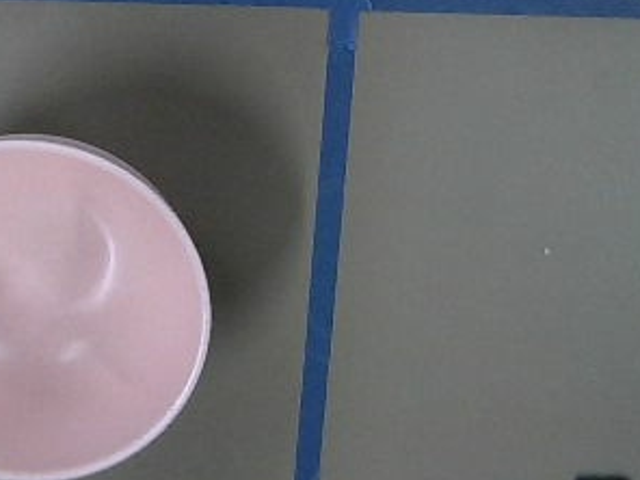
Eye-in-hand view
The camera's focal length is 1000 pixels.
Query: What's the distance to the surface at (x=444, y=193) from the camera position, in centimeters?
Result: 37.7
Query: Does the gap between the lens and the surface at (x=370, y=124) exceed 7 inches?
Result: yes
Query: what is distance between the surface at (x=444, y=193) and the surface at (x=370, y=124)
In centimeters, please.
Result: 3.8
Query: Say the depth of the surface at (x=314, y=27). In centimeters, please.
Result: 34.9
